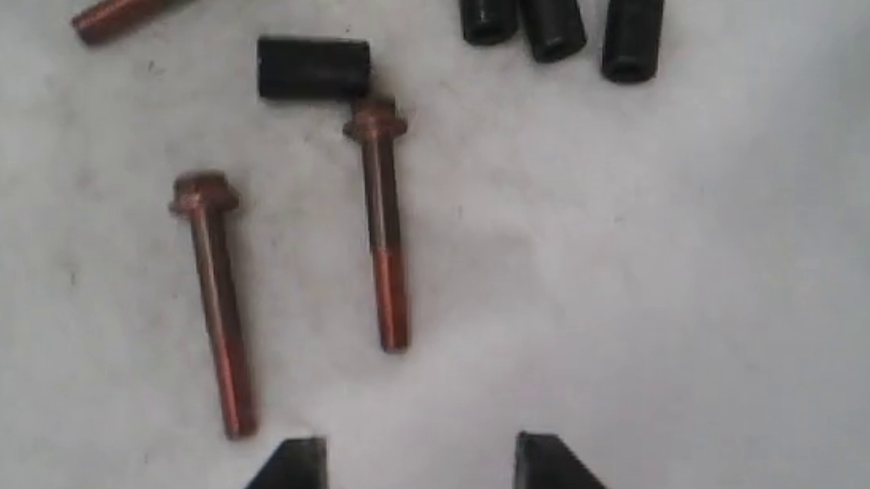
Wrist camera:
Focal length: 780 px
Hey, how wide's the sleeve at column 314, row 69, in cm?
1.8 centimetres

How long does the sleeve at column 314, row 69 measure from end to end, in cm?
3.3 centimetres

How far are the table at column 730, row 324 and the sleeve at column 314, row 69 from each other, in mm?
154 millimetres

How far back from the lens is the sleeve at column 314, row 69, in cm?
23.0 centimetres

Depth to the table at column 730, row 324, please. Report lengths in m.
0.255 metres

